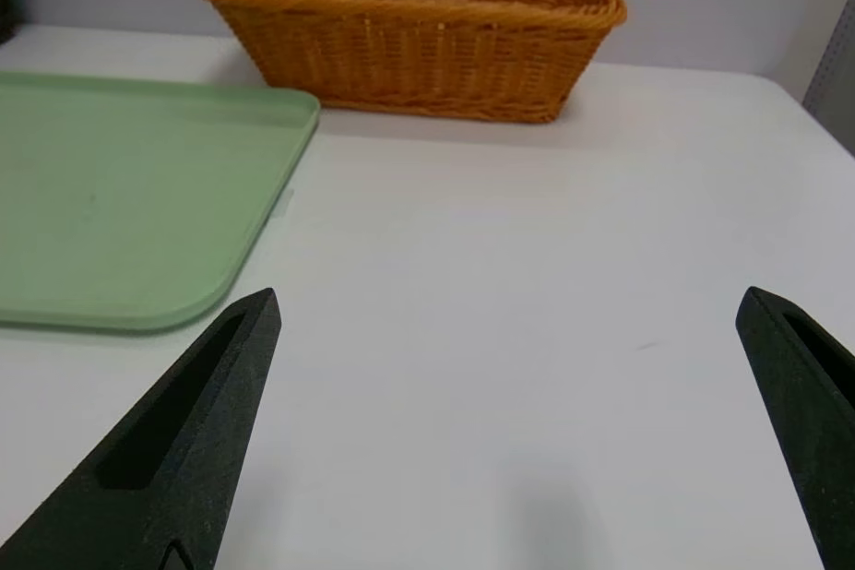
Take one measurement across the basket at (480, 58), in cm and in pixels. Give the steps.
Actual size ≈ 23.7 cm
Edge pixels: (255, 59), (589, 59)
Size in pixels = 589 − 255 = 334 px
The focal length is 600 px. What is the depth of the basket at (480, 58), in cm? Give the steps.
Distance from the camera = focal length × actual size / size in pixels = 600 × 23.7 / 334 = 42.6 cm
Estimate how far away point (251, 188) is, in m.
0.365
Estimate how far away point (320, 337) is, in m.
0.273
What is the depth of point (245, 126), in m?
0.428
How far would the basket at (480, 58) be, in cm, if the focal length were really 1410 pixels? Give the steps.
Distance from the camera = focal length × actual size / size in pixels = 1410 × 23.7 / 334 = 100.1 cm
